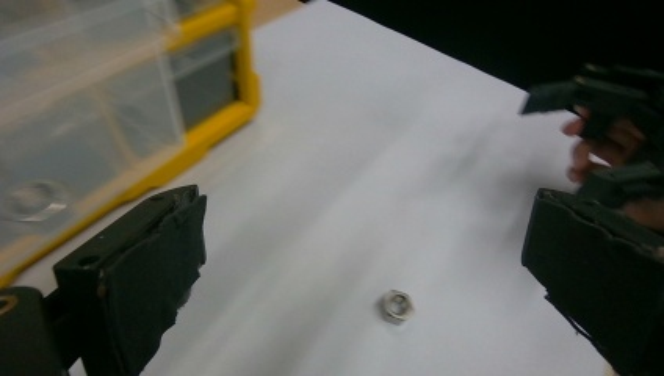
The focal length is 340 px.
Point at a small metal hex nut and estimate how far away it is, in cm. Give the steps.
Pixel: (396, 301)
Opposite edges: (398, 292), (398, 323)
Apparent span = 323 - 292 = 31 px
Physical span ≈ 2.2 cm
Distance from the camera = focal length * physical span / apparent span = 340 * 2.2 / 31 = 24.1 cm
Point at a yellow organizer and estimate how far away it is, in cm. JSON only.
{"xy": [223, 18], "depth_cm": 25.8}
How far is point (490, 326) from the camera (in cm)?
25.7
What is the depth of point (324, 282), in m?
0.26
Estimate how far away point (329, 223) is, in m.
0.29
